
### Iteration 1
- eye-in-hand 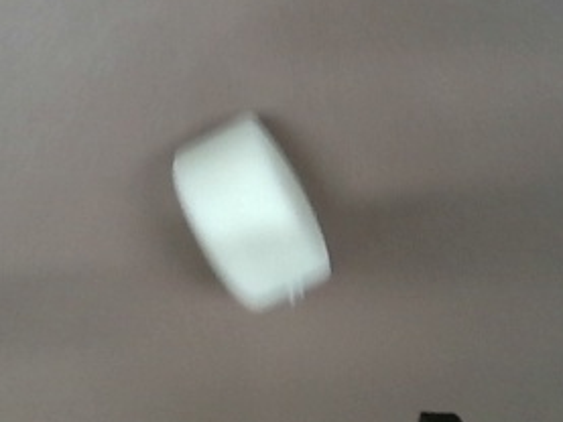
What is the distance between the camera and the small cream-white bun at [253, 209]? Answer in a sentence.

Looking through the camera, the small cream-white bun at [253, 209] is about 256 millimeters away.

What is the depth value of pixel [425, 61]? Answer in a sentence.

The z-distance from the camera to pixel [425, 61] is 286 millimeters.


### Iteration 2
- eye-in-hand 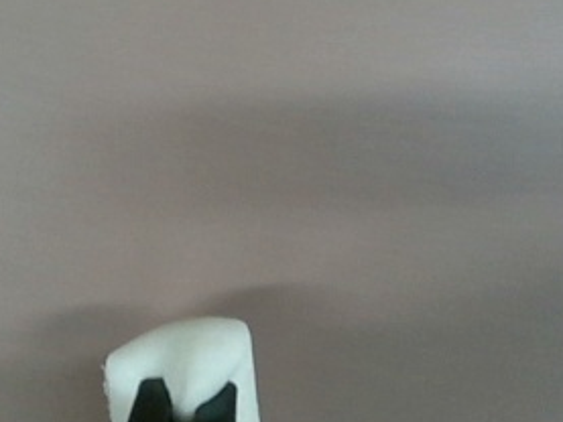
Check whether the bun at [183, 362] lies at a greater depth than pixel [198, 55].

no

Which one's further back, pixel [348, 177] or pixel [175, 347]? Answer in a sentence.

Of pixel [348, 177] and pixel [175, 347], the more distant from the viewpoint is pixel [348, 177].


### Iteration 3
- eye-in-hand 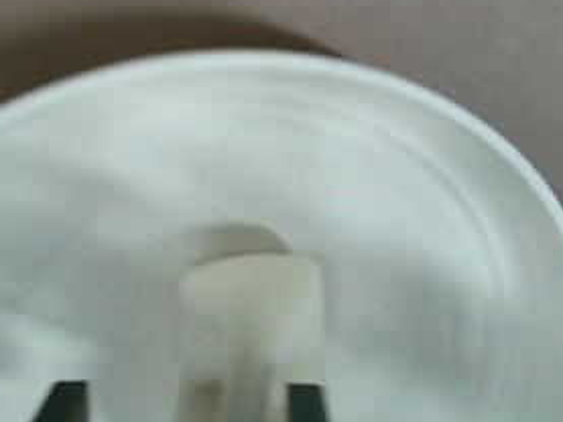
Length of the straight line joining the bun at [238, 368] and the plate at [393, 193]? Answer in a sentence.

The direct distance between the bun at [238, 368] and the plate at [393, 193] works out to 48 millimeters.

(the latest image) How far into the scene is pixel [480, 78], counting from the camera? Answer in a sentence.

Looking through the camera, pixel [480, 78] is about 177 millimeters away.

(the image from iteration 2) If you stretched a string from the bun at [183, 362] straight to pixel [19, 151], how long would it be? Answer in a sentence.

The distance separating the bun at [183, 362] and pixel [19, 151] is roughly 71 millimeters.

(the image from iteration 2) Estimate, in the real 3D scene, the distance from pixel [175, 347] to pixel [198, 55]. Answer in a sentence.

The straight-line distance between pixel [175, 347] and pixel [198, 55] is 76 millimeters.

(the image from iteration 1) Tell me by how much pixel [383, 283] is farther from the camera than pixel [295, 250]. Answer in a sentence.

Compared with pixel [295, 250], pixel [383, 283] is farther from the lens by 44 millimeters.

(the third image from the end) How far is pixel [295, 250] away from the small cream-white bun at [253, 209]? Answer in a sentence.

Taking depth into account, pixel [295, 250] and the small cream-white bun at [253, 209] are 20 millimeters apart.

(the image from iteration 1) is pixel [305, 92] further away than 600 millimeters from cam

no

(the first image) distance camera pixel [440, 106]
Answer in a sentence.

Along the camera's viewing axis, pixel [440, 106] is 290 millimeters out.

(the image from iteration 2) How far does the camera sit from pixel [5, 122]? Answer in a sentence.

The distance between the lens and pixel [5, 122] is 192 millimeters.

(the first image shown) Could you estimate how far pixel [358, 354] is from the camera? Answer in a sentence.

The distance from the camera to pixel [358, 354] is 312 millimeters.

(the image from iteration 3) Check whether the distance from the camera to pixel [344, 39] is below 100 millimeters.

no

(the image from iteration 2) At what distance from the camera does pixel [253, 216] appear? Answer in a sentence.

The estimated depth of pixel [253, 216] from the camera is 206 millimeters.

